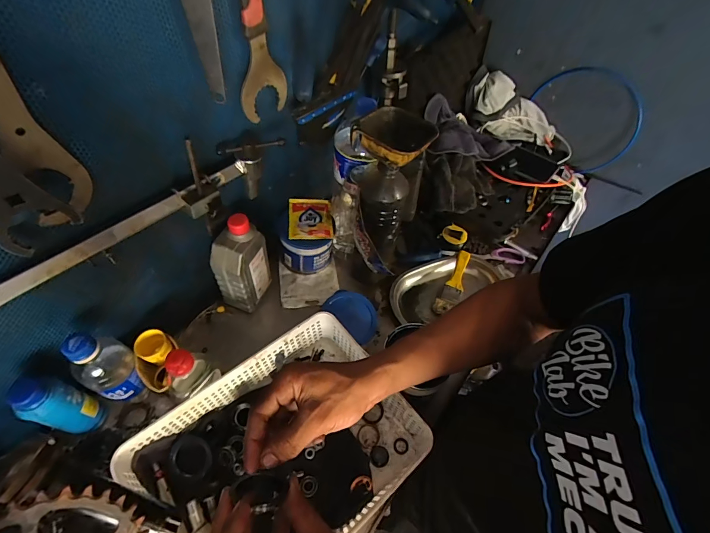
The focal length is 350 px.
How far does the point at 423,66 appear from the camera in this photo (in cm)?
69.2

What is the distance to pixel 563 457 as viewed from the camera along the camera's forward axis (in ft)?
0.726

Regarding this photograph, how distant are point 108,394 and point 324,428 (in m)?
0.338

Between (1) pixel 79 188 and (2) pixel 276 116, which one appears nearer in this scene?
(1) pixel 79 188

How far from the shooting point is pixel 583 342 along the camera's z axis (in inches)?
9.26

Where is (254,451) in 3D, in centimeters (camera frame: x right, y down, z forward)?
(-9.0, 16.7, 31.7)

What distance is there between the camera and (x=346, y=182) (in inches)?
21.66

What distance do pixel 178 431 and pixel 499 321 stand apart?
0.441m

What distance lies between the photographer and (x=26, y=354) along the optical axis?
407mm

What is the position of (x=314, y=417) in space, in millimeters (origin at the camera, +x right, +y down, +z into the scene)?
(-37, 137, 319)

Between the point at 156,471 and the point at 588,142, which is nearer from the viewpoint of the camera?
the point at 156,471

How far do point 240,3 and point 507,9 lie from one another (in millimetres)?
621

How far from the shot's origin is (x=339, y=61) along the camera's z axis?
509mm

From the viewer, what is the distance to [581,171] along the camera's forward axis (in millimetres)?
857

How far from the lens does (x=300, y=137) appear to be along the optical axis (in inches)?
22.98

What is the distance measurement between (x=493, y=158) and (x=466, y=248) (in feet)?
0.751

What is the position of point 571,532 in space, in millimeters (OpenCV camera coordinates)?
(129, 158, 209)

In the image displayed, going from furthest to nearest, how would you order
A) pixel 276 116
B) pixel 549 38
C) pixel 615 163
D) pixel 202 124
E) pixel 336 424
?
pixel 615 163 > pixel 549 38 > pixel 276 116 > pixel 202 124 > pixel 336 424

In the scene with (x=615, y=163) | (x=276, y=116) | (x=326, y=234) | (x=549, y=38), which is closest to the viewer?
(x=276, y=116)

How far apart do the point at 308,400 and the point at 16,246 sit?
0.303 m

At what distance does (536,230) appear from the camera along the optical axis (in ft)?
2.633

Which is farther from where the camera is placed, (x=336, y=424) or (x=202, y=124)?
(x=202, y=124)

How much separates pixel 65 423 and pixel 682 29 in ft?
3.801
